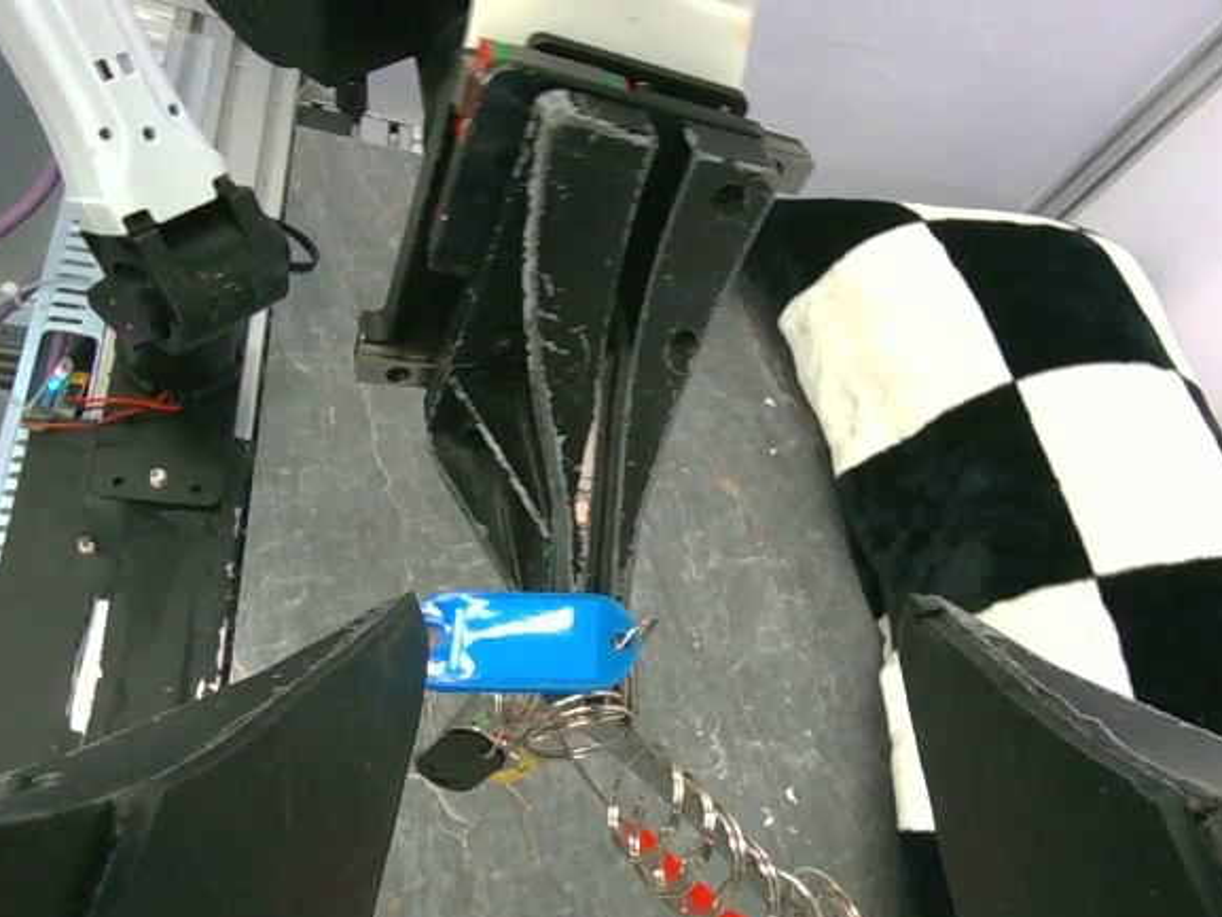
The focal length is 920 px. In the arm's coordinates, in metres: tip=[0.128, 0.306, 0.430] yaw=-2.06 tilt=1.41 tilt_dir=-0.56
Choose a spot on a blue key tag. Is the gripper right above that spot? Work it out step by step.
Blue key tag: pixel (534, 644)
Going straight down, the gripper lands at: (588, 679)
Gap right in the picture ≈ -0.011 m
Gap up in the picture ≈ 0.006 m
Picture right, in the arm's axes = (cos(yaw), sin(yaw)) = (cos(-2.06), sin(-2.06)) = (-0.470, -0.883)
Picture up, in the arm's axes = (-sin(yaw), cos(yaw)) = (0.883, -0.470)
Move = gap right × picture right + gap up × picture up = -0.011 × (-0.470, -0.883) + 0.006 × (0.883, -0.470) = (0.010, 0.007) m
New position = tip + move = (0.128, 0.306) + (0.010, 0.007) = (0.138, 0.313) m
Distance to move = √(0.010² + 0.007²) = 0.012 m
Lined up (within 0.02 m)? 0.012 < 0.02, so yes
